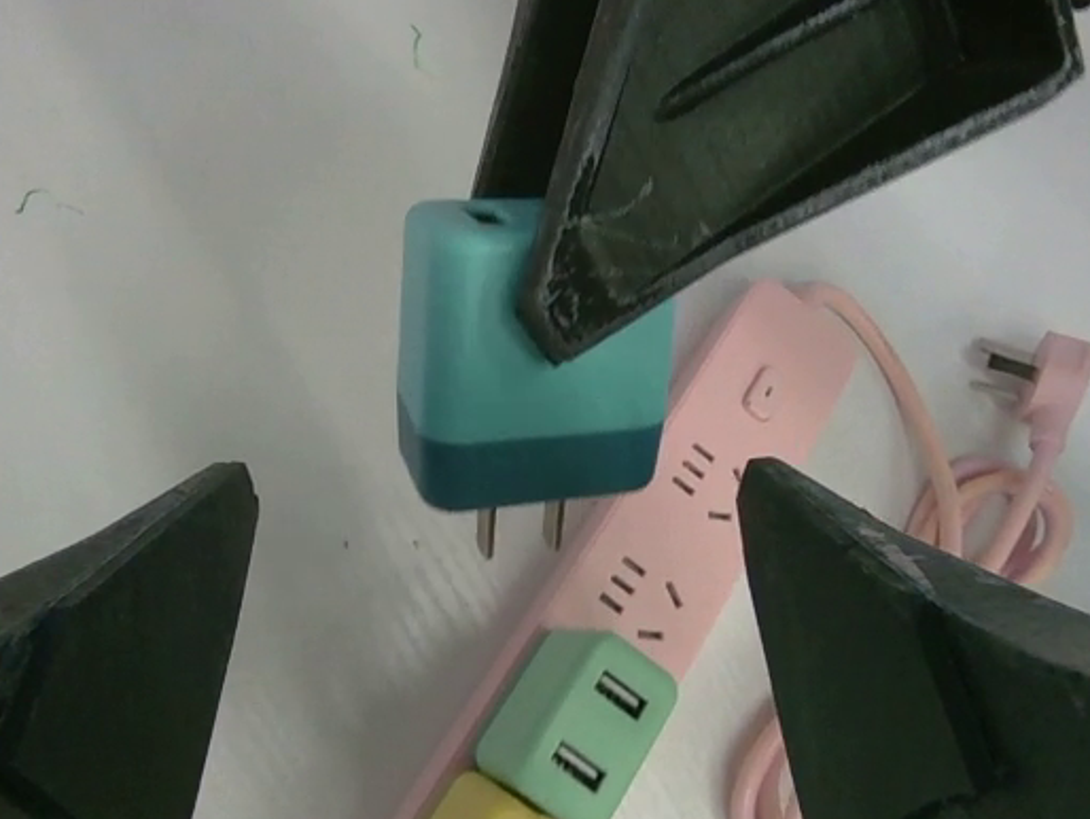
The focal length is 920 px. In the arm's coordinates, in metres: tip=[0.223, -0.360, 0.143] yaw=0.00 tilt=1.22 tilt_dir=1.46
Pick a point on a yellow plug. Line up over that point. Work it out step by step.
Yellow plug: at (478, 807)
Spot straight below the gripper: (496, 480)
Error right in the picture: about 0.015 m
Error up in the picture: about -0.058 m
Picture right, in the arm's axes = (cos(yaw), sin(yaw)) = (cos(0.00), sin(0.00)) = (1.000, 0.000)
Picture up, in the arm's axes = (-sin(yaw), cos(yaw)) = (0.000, 1.000)
Move = error right * picture right + error up * picture up = 0.015 * (1.000, 0.000) + (-0.058) * (0.000, 1.000) = (0.015, -0.058) m
New position = tip + move = (0.223, -0.360) + (0.015, -0.058) = (0.238, -0.418) m
Distance to move = sqrt(0.015^2 + (-0.058)^2) = 0.060 m
Lined up before moving (within 0.02 m)? 0.060 >= 0.02, so no
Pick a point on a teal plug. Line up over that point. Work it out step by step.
Teal plug: at (584, 711)
Spot straight below the gripper: (496, 480)
Error right in the picture: about 0.037 m
Error up in the picture: about -0.039 m
Picture right, in the arm's axes = (cos(yaw), sin(yaw)) = (cos(0.00), sin(0.00)) = (1.000, 0.000)
Picture up, in the arm's axes = (-sin(yaw), cos(yaw)) = (0.000, 1.000)
Move = error right * picture right + error up * picture up = 0.037 * (1.000, 0.000) + (-0.039) * (0.000, 1.000) = (0.037, -0.039) m
New position = tip + move = (0.223, -0.360) + (0.037, -0.039) = (0.260, -0.399) m
Distance to move = sqrt(0.037^2 + (-0.039)^2) = 0.054 m
Lined up before moving (within 0.02 m)? 0.054 >= 0.02, so no
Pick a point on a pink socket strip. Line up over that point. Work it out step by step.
Pink socket strip: at (641, 584)
Spot straight below the gripper: (496, 480)
Error right in the picture: about 0.074 m
Error up in the picture: about -0.007 m
Picture right, in the arm's axes = (cos(yaw), sin(yaw)) = (cos(0.00), sin(0.00)) = (1.000, 0.000)
Picture up, in the arm's axes = (-sin(yaw), cos(yaw)) = (0.000, 1.000)
Move = error right * picture right + error up * picture up = 0.074 * (1.000, 0.000) + (-0.007) * (0.000, 1.000) = (0.074, -0.007) m
New position = tip + move = (0.223, -0.360) + (0.074, -0.007) = (0.297, -0.367) m
Distance to move = sqrt(0.074^2 + (-0.007)^2) = 0.074 m
Lined up before moving (within 0.02 m)? 0.074 >= 0.02, so no
